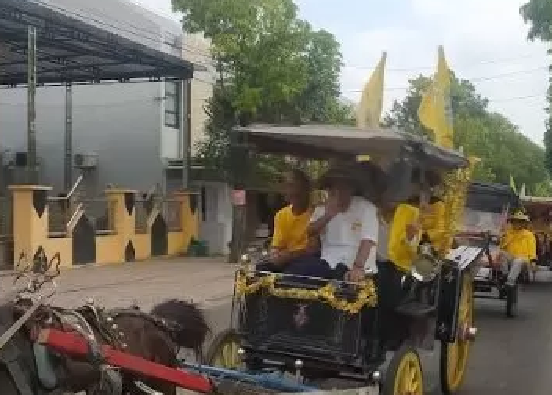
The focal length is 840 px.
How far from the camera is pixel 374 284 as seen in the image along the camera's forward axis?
5.40 meters

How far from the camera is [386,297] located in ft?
18.9

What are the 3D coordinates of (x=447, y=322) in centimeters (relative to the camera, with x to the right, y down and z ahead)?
(143, 104, 692)

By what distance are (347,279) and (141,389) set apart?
189 cm

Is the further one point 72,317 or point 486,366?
point 486,366

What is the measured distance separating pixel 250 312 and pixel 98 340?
2051mm

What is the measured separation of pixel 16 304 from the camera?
11.3ft

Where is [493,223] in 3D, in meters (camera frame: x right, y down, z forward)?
(3.66, 0.43, 13.98)

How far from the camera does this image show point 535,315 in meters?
12.9

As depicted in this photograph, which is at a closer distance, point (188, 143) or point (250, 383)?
point (250, 383)

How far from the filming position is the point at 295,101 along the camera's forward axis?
2306 cm

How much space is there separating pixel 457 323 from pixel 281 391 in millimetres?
2508

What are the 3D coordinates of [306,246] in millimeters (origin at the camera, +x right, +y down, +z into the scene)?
(231, 373, 6339)

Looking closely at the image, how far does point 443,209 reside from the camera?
712 cm

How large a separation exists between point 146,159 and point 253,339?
20.8 m

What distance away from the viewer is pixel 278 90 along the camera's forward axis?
20495 millimetres

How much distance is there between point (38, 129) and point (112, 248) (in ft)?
32.4

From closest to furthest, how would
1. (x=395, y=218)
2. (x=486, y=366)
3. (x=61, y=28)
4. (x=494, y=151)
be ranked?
(x=395, y=218) < (x=486, y=366) < (x=61, y=28) < (x=494, y=151)

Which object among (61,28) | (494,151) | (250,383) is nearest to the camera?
(250,383)

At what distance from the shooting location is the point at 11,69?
77.8ft

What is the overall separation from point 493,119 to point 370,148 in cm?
5636

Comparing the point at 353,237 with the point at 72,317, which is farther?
the point at 353,237

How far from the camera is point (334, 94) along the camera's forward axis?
24932 millimetres
